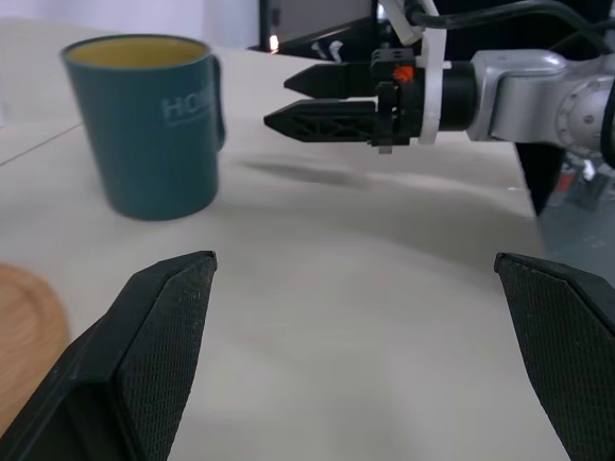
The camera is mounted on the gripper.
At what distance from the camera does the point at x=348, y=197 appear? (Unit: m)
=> approximately 0.302 m
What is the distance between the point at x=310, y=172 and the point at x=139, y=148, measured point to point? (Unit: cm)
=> approximately 13.2 cm
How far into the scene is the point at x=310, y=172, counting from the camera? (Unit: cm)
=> approximately 32.8 cm
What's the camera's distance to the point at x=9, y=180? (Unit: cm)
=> approximately 30.4 cm
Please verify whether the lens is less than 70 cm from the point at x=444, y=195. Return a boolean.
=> true
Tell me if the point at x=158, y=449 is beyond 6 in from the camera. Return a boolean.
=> false
